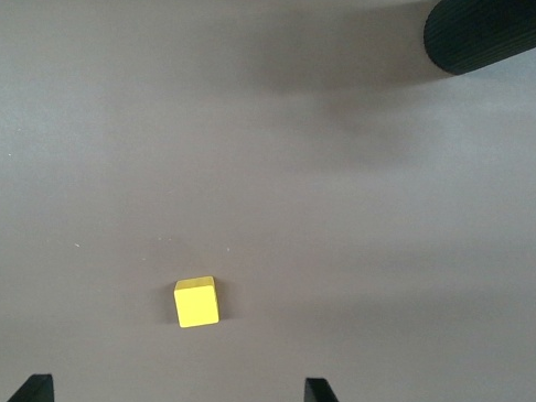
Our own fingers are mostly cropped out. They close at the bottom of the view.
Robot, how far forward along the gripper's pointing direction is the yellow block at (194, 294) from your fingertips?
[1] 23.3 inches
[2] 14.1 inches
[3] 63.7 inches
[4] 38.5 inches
[2] 14.1 inches
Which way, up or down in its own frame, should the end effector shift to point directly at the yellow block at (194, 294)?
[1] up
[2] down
[2] down
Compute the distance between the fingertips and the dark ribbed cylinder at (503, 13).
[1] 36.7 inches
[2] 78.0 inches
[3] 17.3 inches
[3] 17.3 inches
